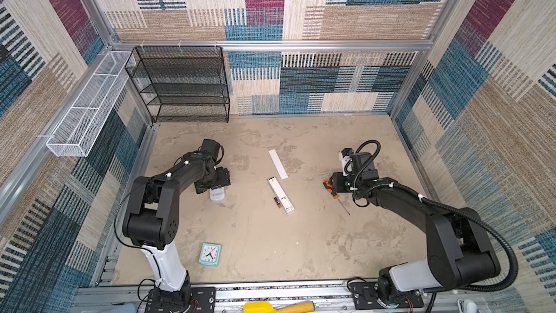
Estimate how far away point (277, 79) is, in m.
1.135
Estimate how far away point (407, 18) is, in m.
0.930
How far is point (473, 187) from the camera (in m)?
0.812
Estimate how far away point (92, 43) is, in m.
0.870
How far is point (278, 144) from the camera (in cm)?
113.1
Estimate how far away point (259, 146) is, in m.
1.128
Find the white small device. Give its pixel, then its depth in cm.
(468, 309), 70.4 cm
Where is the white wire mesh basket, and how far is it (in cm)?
(74, 137), 70.9 cm
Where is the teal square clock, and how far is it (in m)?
(210, 253), 0.814 m
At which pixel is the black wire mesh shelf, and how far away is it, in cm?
(176, 84), 112.9 cm
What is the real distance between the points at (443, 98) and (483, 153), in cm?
25.7
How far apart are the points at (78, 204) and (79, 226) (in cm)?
6.9
